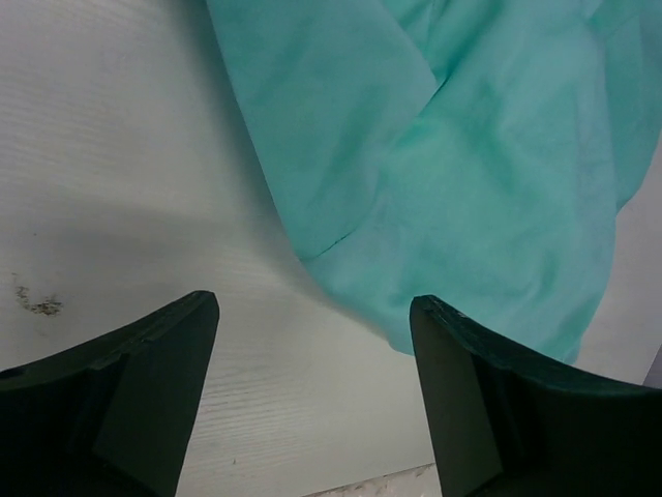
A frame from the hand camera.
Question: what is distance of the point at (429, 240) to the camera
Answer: I'd say 9.3 inches.

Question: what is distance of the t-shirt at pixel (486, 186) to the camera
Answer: I'd say 10.5 inches.

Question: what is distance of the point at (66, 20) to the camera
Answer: I'd say 5.6 inches.

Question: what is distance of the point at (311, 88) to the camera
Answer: I'd say 7.0 inches.

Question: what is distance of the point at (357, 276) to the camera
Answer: I'd say 8.5 inches.

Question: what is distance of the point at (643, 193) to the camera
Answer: I'd say 17.0 inches.

